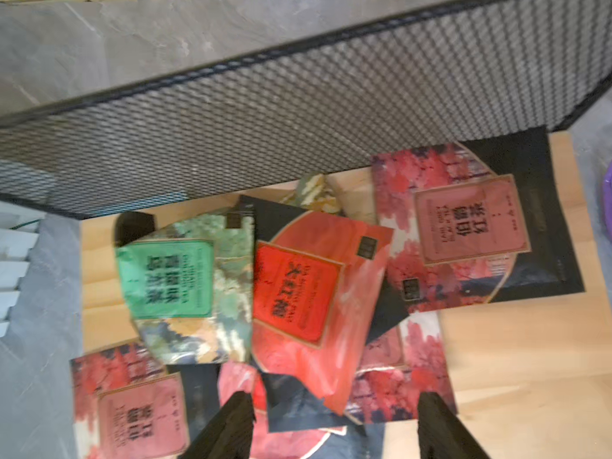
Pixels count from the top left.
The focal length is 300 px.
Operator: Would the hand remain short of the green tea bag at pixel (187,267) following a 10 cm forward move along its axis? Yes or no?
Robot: no
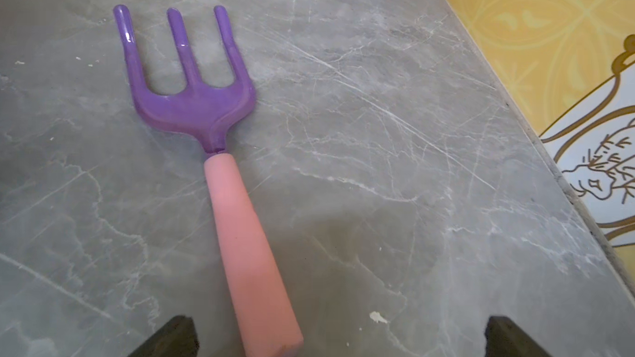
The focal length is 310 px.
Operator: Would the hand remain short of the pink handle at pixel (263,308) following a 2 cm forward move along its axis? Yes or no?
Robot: yes
